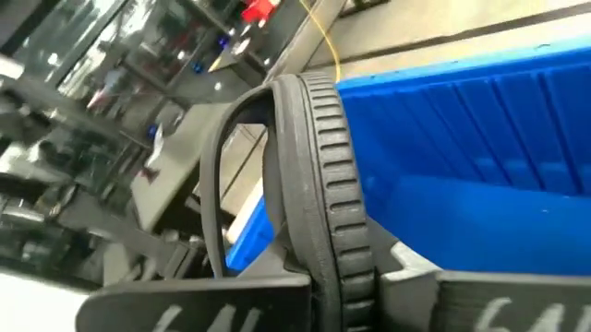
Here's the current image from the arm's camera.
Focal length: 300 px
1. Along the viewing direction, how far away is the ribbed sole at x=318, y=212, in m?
Roughly 0.067 meters from the viewpoint.
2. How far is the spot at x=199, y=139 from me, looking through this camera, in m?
I'd say 0.990 meters.
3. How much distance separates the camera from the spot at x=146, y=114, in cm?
Its depth is about 353.4 centimeters.
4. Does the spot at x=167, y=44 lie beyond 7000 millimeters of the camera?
no
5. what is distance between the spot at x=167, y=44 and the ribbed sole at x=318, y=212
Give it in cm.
roughly 406.0 centimeters
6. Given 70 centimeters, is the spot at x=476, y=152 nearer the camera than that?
yes
